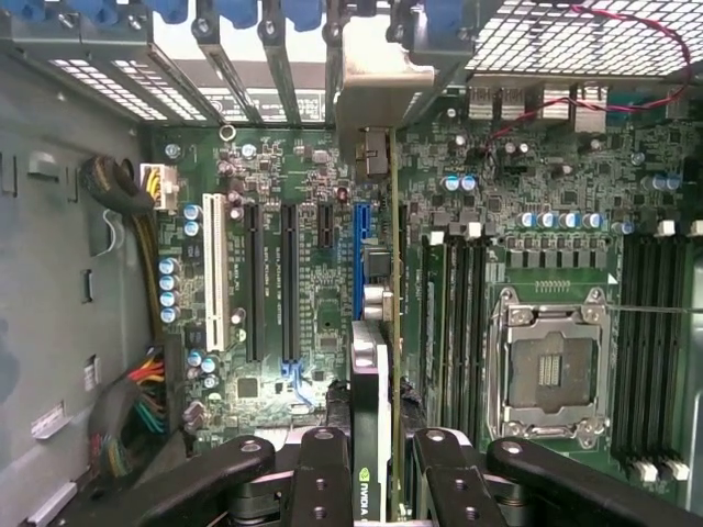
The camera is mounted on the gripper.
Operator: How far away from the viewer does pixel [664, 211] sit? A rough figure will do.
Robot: 26 cm
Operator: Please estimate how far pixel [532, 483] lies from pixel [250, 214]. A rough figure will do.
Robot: 19 cm
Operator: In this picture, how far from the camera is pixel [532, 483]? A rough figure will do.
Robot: 9 cm
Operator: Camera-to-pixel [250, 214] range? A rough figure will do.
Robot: 23 cm
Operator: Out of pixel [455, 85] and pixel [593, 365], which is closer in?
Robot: Pixel [455, 85]
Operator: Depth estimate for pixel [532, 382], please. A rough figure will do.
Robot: 26 cm
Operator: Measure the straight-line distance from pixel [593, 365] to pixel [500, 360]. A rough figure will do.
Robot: 6 cm
